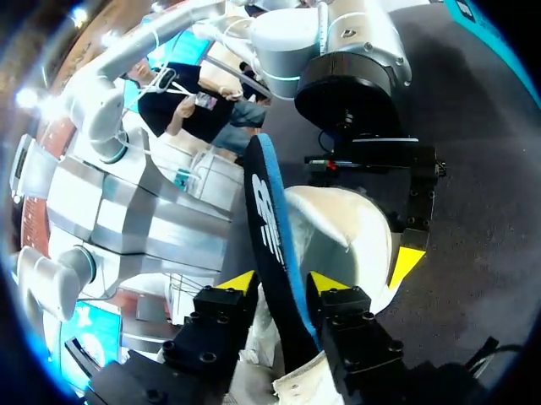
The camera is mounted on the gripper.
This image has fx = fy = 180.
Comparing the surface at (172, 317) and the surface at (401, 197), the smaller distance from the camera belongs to the surface at (401, 197).
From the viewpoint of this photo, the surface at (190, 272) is 26.3 inches away.
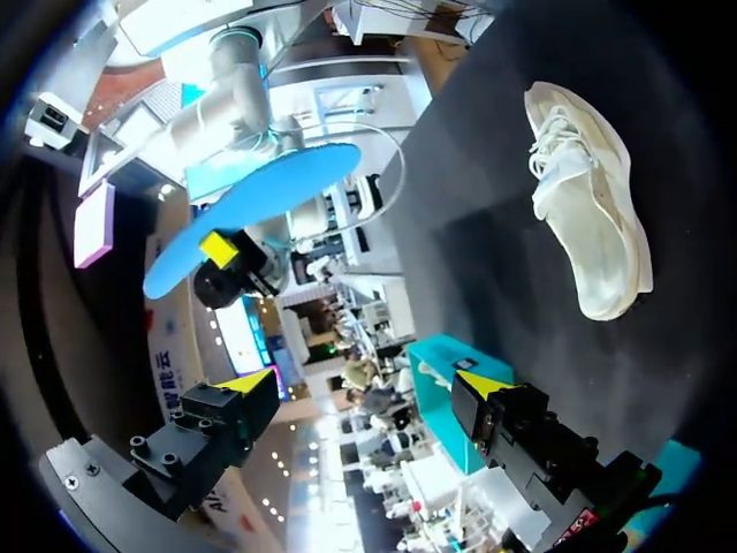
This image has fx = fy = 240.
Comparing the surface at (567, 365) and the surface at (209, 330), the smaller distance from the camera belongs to the surface at (567, 365).
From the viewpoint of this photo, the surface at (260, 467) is 199.8 inches away.
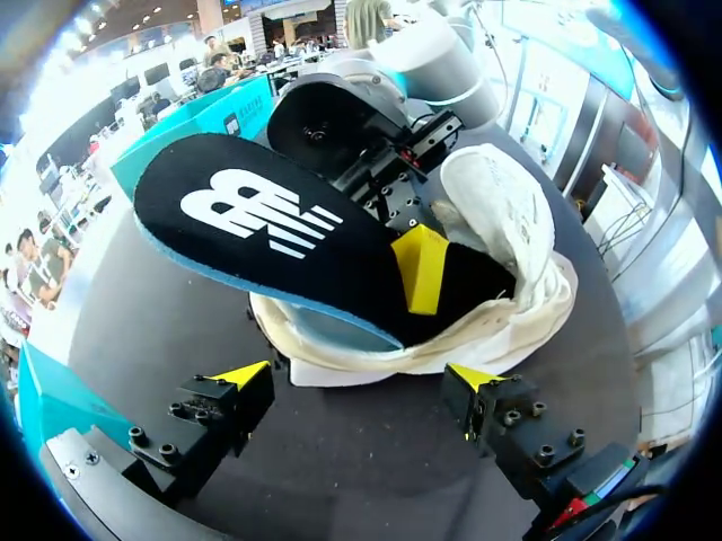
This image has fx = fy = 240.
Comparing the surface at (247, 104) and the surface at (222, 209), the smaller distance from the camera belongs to the surface at (222, 209).
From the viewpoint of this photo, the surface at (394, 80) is 6.7 inches away.
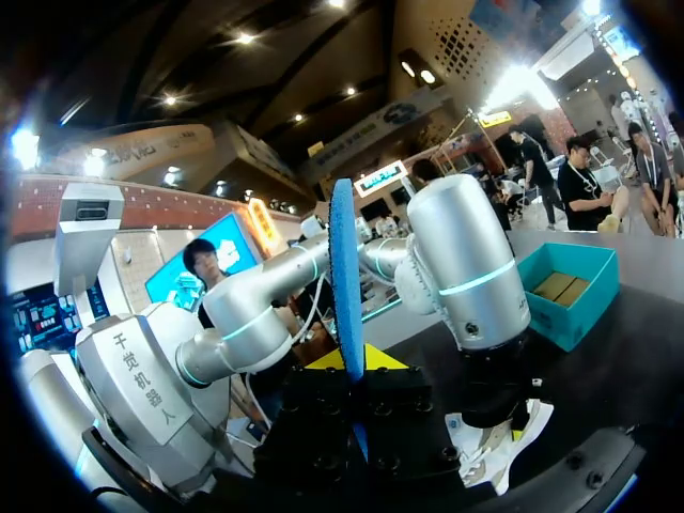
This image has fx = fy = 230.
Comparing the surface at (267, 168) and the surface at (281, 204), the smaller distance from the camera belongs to the surface at (267, 168).
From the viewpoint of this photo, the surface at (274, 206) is 229.2 inches away.
